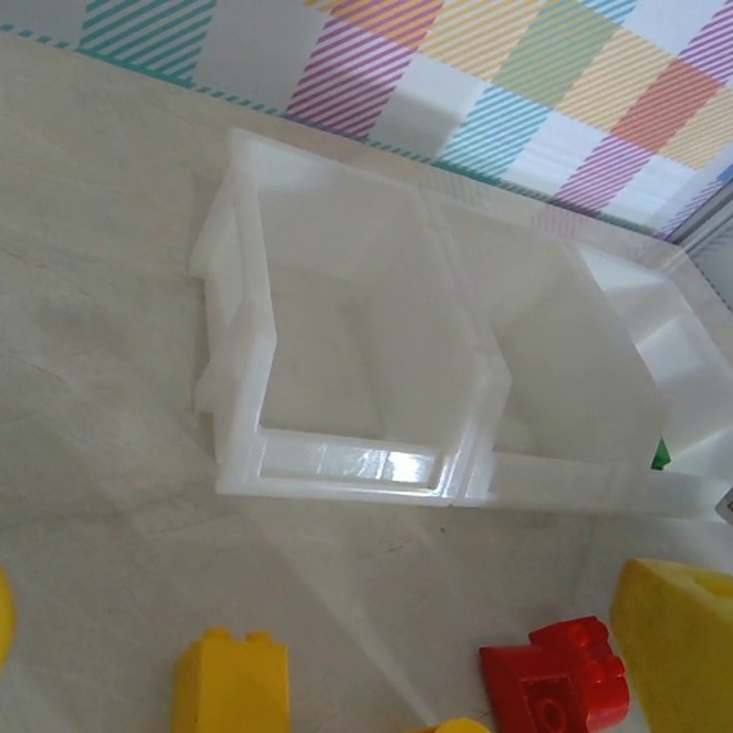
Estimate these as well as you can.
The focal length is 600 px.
In image pixel coordinates, with x growing rightward, does the yellow lego at (x=231, y=680) have a larger x value than the red lego at (x=561, y=683)?
no
To drag a cursor across this photo from the red lego at (x=561, y=683) to the yellow lego at (x=231, y=680), which way would you move the mouse, left or right?
left
